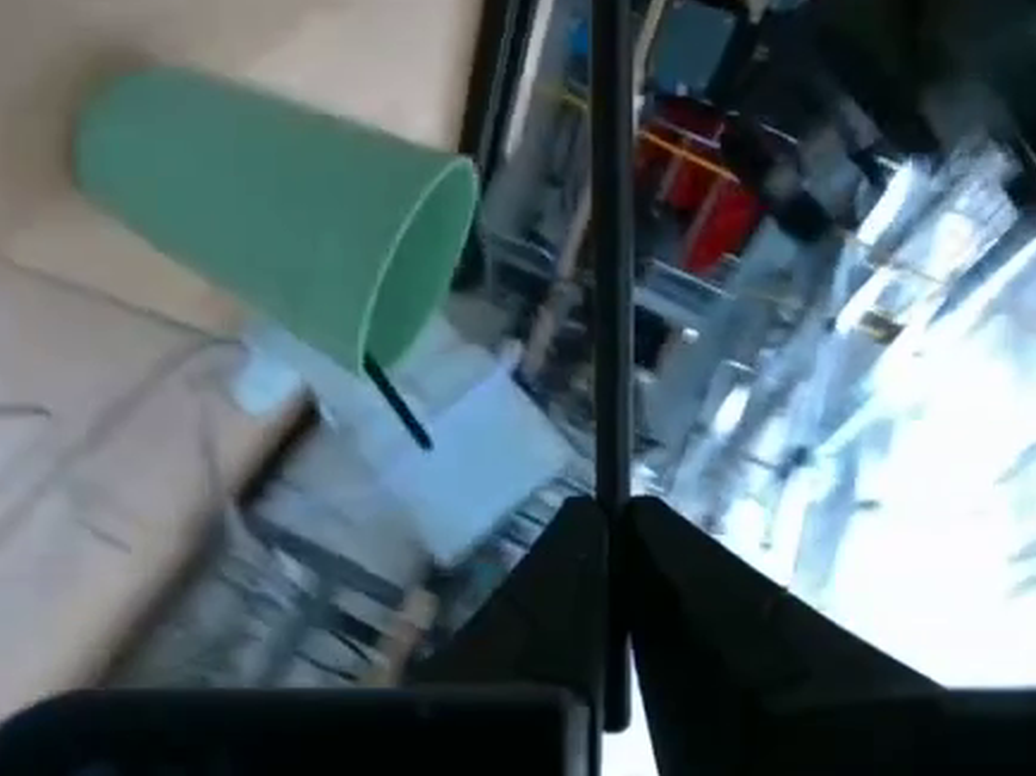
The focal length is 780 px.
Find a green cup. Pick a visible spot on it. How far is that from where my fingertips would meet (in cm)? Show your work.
Where the fingertips would meet: pixel (613, 524), depth ≈ 10.9 cm
Green cup: pixel (316, 211), depth ≈ 23.6 cm
Forward = object depth − fingertip depth = 23.6 − 10.9 = 12.7 cm
Right of the fingertips ≈ -7.8 cm
Down from the fingertips ≈ -7.3 cm
Distance = √(forward² + right² + down²) = √(12.7² + (-7.8)² + (-7.3)²) = 16.6 cm
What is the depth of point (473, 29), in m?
0.556
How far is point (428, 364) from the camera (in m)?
0.427
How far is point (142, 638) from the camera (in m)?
0.479
